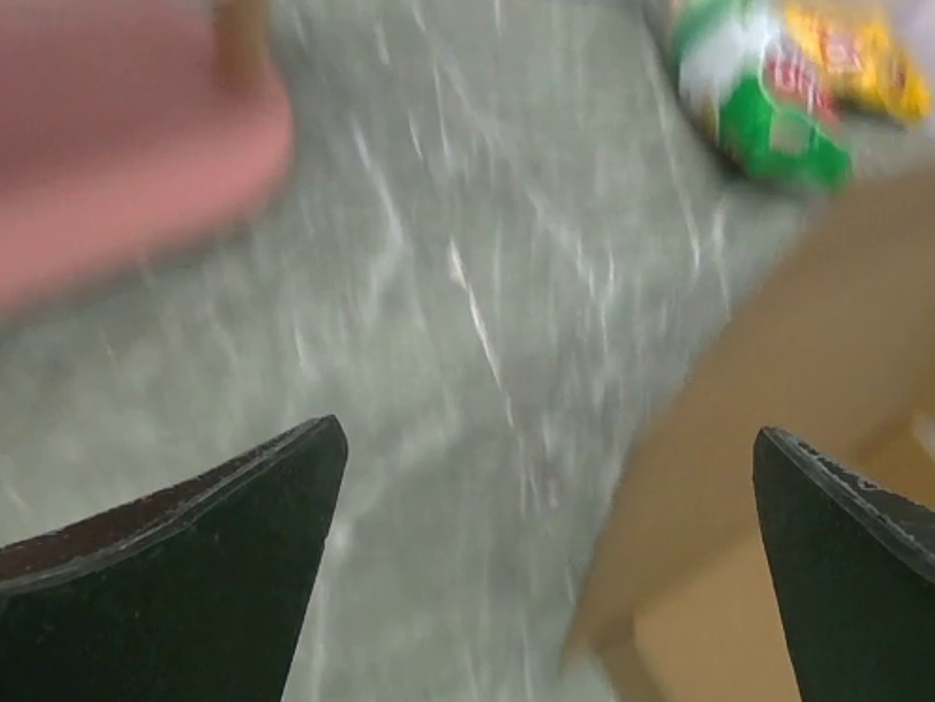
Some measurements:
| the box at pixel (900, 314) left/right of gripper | Right. |
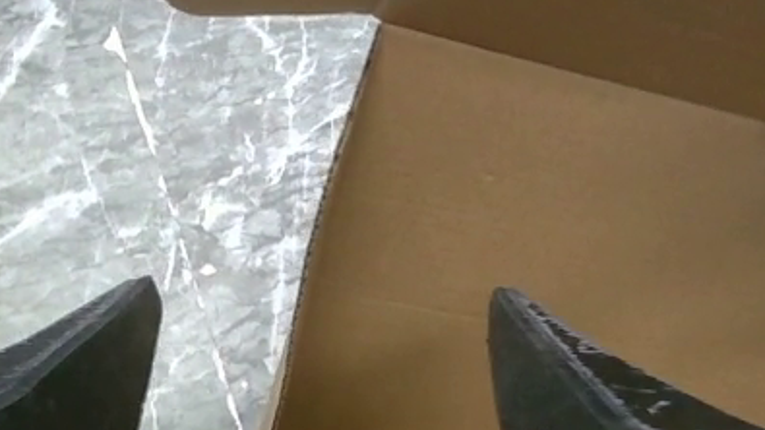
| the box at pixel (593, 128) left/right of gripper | Right. |
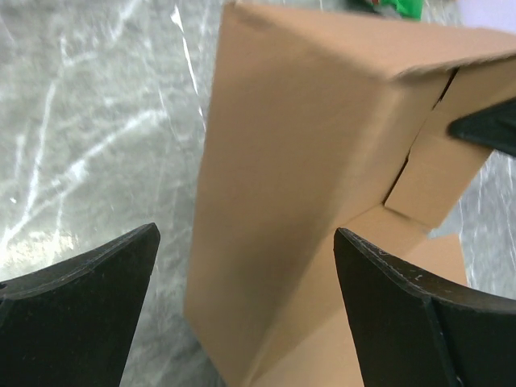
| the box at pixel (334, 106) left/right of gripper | Right. |
